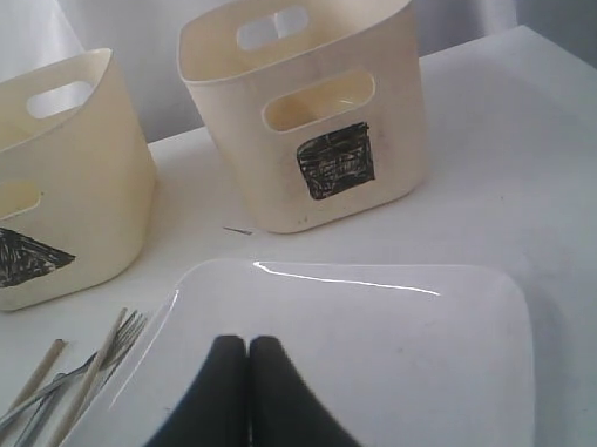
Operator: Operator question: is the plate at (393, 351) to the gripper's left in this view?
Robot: No
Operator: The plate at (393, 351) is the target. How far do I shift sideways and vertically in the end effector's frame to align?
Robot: 0.089 meters right; 0.111 meters down
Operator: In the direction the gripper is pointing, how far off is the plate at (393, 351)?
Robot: 0.182 meters
